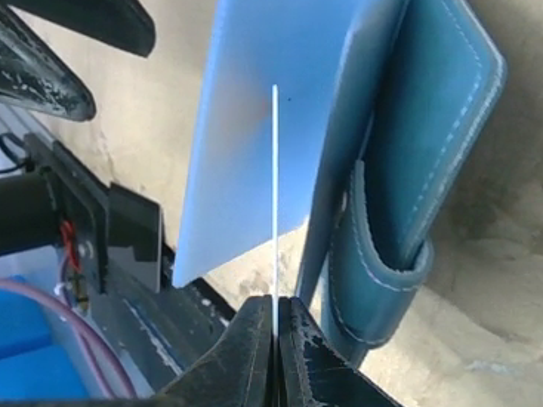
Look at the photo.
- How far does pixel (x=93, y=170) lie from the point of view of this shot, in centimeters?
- Looks like 47.7 centimeters.
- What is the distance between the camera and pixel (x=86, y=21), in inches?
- It's roughly 8.8 inches from the lens.
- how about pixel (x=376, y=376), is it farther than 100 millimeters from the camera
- yes
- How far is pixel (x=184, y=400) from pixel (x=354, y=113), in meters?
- I get 0.091 meters.
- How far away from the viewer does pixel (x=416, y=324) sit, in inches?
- 8.0 inches, roughly.
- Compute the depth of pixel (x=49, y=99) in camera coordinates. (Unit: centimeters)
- Roughly 20.2 centimeters from the viewpoint.
